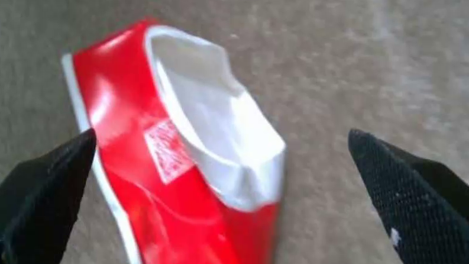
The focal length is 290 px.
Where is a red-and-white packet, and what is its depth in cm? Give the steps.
Pixel: (188, 163)
Opposite edges: (109, 206), (282, 139)
Size in pixels = √((282 - 109)² + (206 - 139)²) = 186 px
Real size ≈ 11.9 cm
Distance = focal length × real size / size in pixels = 290 × 11.9 / 186 = 18.6 cm
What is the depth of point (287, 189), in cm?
19.5
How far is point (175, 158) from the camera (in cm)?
17.0
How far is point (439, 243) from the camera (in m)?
0.07
